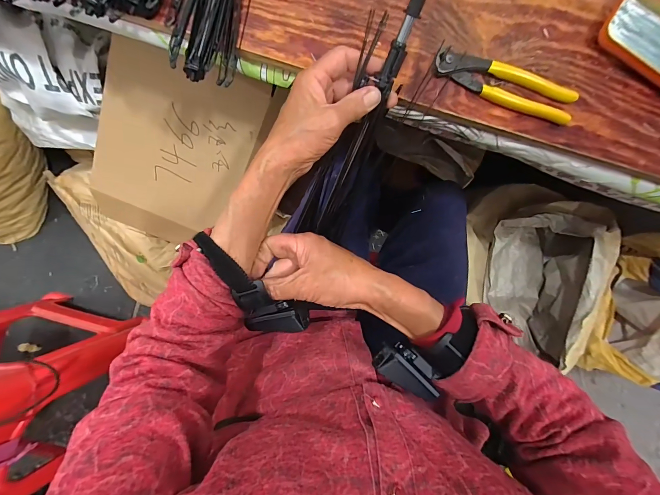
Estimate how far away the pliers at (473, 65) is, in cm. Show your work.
Edges: (436, 54), (575, 101)
Real span across the line of sight ≈ 16.4 cm
Span in pixels = √((575 − 436)² + (101 − 54)²) = 147 px
Focal length ≈ 290 px
Distance = focal length × real span / span in pixels = 290 × 16.4 / 147 = 32.4 cm
